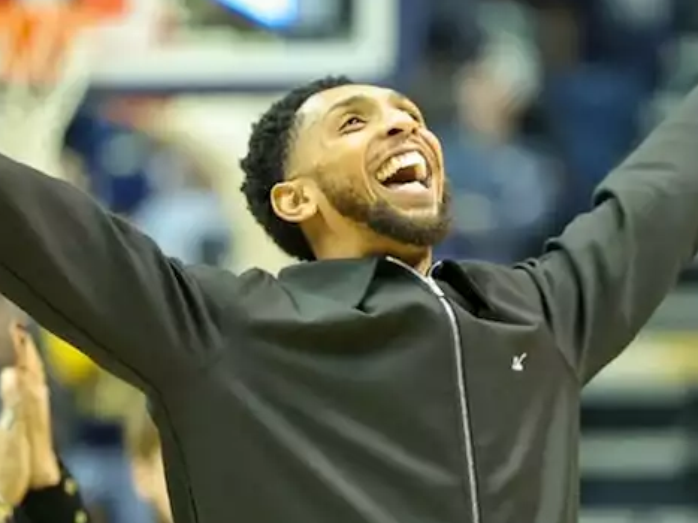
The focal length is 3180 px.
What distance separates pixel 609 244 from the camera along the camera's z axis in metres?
4.51

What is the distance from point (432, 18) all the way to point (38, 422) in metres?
9.61

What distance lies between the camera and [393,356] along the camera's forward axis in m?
4.17

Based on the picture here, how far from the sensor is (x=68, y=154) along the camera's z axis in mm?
13417

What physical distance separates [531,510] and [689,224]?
0.65 metres

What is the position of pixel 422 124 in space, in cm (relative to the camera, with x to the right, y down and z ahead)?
(10, -19, 454)

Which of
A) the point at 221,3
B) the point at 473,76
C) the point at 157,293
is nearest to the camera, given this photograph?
the point at 157,293

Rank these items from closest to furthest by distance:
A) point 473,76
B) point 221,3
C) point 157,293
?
point 157,293
point 221,3
point 473,76

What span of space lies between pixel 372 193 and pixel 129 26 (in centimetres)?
725

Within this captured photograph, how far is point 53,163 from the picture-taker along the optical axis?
11.5 m

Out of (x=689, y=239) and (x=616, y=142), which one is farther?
(x=616, y=142)

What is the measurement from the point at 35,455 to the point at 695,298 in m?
9.80

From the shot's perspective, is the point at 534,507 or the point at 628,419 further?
the point at 628,419

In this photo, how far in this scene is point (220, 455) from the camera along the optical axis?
412cm

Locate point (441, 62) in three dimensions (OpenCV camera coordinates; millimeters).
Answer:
(421, -907, 14462)

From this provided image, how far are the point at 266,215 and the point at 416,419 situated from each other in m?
0.55

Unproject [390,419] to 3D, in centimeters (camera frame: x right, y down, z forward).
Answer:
(5, 21, 414)

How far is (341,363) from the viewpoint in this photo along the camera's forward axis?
13.6ft

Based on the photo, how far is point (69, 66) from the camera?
37.4 ft

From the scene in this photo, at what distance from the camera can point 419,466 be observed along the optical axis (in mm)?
4113

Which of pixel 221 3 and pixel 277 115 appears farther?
pixel 221 3

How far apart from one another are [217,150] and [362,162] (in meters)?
7.02

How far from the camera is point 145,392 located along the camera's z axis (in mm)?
4219
